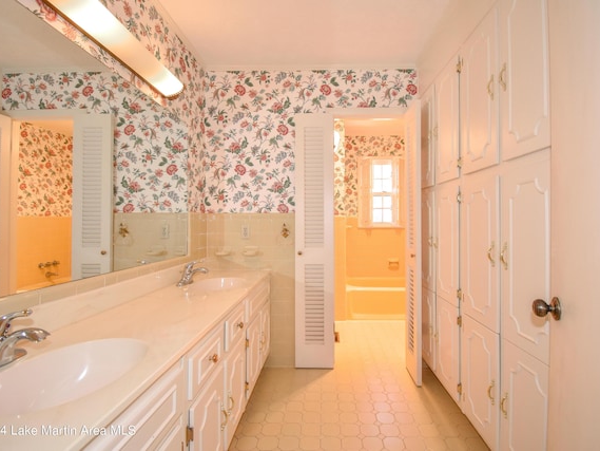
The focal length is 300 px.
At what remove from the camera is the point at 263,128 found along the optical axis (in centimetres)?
249

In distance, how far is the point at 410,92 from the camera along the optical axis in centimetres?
242

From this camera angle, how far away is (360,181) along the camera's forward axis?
4.40m

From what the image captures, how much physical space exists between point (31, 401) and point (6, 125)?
821mm

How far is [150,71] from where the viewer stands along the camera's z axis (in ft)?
5.40

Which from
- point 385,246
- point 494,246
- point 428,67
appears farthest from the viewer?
point 385,246

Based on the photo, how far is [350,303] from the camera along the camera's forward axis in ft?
12.6

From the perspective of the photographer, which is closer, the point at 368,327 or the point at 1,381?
the point at 1,381

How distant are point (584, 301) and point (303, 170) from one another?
190 cm

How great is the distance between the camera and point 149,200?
1.72 m

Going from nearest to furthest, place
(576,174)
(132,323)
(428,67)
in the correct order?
(576,174)
(132,323)
(428,67)

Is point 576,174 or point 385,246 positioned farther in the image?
point 385,246

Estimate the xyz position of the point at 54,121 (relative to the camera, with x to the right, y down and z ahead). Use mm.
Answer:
(-904, -380, 1108)

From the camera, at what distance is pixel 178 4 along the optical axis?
70.7 inches

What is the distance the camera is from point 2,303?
93 cm

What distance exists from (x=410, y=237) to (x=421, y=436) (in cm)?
125

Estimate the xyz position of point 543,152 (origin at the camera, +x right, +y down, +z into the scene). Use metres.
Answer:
(0.86, -0.26, 1.03)

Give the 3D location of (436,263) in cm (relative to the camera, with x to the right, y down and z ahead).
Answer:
(93, 26, 201)

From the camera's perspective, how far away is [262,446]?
5.14ft

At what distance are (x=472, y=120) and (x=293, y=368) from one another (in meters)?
2.18

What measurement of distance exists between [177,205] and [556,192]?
2017 millimetres

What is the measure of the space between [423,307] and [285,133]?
5.81 ft

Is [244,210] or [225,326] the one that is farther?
[244,210]
